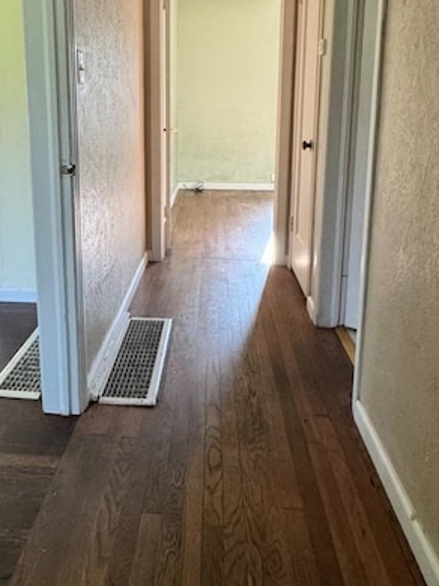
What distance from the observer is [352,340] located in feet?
9.12

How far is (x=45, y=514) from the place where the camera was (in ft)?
5.45

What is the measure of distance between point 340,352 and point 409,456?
1.06 metres

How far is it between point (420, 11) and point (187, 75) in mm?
5276

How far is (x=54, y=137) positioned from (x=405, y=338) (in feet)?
4.20

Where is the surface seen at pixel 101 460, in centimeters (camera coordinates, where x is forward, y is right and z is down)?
(188, -40, 53)

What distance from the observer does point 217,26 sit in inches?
237

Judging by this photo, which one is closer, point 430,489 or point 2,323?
point 430,489

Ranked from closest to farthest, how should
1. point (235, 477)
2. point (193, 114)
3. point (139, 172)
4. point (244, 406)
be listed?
1. point (235, 477)
2. point (244, 406)
3. point (139, 172)
4. point (193, 114)

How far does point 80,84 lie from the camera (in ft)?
6.03

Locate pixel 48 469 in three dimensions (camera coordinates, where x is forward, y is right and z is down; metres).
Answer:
(1.83, -0.56, 0.55)

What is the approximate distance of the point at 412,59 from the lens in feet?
4.87

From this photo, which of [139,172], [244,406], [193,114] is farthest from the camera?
[193,114]

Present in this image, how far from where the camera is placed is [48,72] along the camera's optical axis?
5.40 ft

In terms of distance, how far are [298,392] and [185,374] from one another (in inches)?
18.8

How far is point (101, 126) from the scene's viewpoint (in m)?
2.24

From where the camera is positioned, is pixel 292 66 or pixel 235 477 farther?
pixel 292 66

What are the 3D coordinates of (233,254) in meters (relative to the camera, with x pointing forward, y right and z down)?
(4.12, 0.10, -0.33)

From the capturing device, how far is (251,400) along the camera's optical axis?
7.39 feet

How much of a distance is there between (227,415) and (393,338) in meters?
0.72

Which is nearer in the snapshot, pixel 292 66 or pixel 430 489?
pixel 430 489

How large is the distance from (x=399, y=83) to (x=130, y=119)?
1.80m

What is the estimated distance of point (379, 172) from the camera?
1814mm
